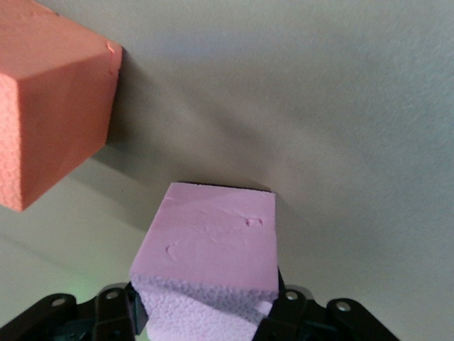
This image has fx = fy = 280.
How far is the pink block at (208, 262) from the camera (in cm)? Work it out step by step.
Real span ≈ 6.1 cm
Endpoints: (134, 262), (277, 262)
Apparent span = 277 - 134 = 143 px
Depth = focal length × real span / apparent span = 280 × 6.1 / 143 = 11.9 cm
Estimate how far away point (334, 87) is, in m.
0.121
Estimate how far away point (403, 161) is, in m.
0.134
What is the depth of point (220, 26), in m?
0.115
